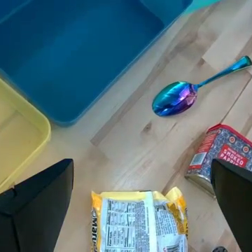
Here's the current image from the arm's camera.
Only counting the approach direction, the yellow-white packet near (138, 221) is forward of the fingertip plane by 10.3 centimetres.
